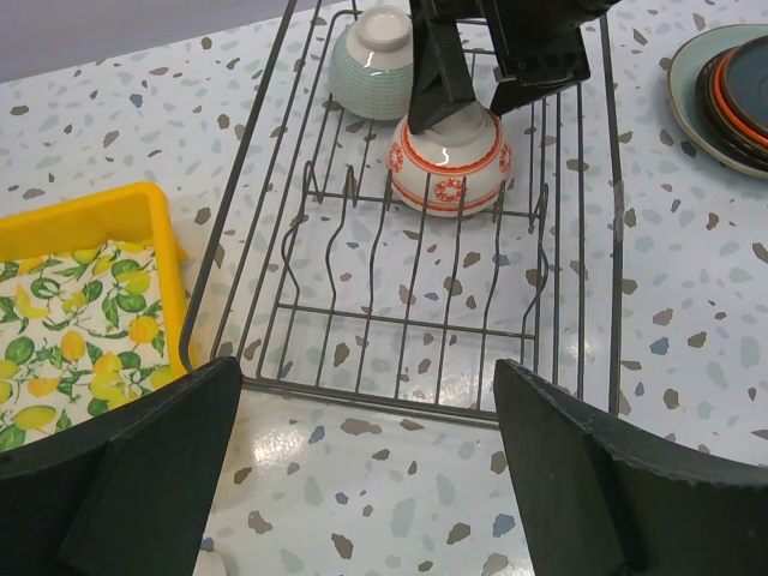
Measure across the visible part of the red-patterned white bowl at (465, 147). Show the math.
True size: about 10.0 cm
Edge pixels: (392, 176), (510, 149)
Apparent size = sqrt((510 - 392)^2 + (176 - 149)^2) = 121 px
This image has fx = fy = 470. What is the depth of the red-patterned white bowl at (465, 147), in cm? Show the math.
Distance from the camera = focal length * true size / apparent size = 470 * 10.0 / 121 = 38.8 cm
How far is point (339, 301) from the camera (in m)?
0.40
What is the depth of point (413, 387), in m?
0.37
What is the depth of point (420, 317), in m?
0.39
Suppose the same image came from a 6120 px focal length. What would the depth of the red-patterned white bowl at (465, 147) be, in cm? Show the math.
Distance from the camera = focal length * true size / apparent size = 6120 * 10.0 / 121 = 505.8 cm
